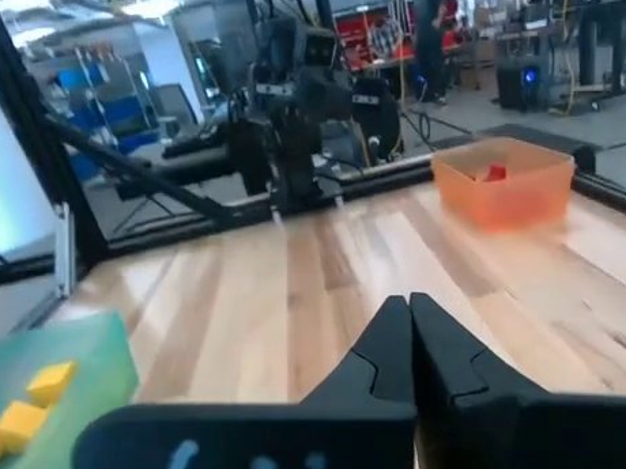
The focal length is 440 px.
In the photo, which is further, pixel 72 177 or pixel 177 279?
pixel 72 177

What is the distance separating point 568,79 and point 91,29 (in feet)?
15.64

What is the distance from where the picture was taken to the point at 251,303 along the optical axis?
51.0 centimetres

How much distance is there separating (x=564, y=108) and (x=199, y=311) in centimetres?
482.9

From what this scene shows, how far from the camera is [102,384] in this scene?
14.62 inches

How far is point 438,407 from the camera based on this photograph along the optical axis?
69 millimetres

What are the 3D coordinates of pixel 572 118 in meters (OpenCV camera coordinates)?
(2.539, -1.136, 4.093)

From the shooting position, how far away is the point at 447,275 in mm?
458

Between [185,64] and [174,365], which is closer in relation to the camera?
[174,365]

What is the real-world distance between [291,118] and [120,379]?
44.5 centimetres

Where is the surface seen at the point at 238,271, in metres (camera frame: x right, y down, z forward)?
(-0.097, 0.049, 0.604)

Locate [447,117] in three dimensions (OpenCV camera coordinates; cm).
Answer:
(148.5, -129.1, 477.0)

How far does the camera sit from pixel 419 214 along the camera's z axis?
2.072 ft

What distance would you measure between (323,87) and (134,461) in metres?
0.53

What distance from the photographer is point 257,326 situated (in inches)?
18.12

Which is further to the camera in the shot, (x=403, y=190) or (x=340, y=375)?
(x=403, y=190)

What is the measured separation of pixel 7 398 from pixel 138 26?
4.90 metres

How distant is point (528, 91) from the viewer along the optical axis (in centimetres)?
445.1

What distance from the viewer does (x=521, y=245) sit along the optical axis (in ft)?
1.56

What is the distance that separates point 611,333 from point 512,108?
4.94 meters

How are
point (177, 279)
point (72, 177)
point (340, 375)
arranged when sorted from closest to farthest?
point (340, 375)
point (177, 279)
point (72, 177)

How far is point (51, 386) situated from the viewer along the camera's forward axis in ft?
1.17

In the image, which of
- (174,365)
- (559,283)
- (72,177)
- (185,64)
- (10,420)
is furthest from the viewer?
(185,64)
